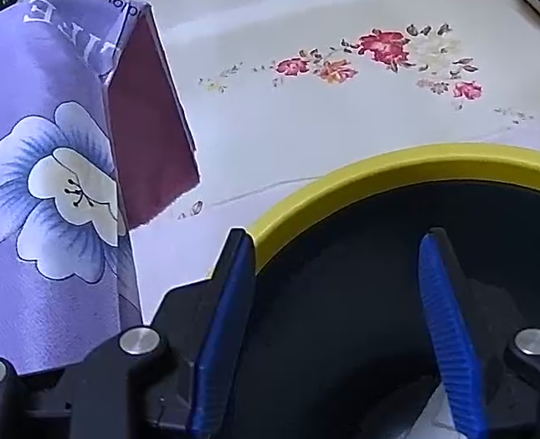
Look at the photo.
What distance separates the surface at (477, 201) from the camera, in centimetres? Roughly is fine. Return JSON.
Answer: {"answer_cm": 24}
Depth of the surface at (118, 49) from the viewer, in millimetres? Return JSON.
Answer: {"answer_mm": 396}
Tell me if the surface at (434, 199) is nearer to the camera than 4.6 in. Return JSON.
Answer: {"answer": false}
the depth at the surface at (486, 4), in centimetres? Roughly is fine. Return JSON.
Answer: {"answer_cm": 106}
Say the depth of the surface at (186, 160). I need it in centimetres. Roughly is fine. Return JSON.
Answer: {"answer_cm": 57}
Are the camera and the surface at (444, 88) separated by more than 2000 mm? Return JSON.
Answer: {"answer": false}
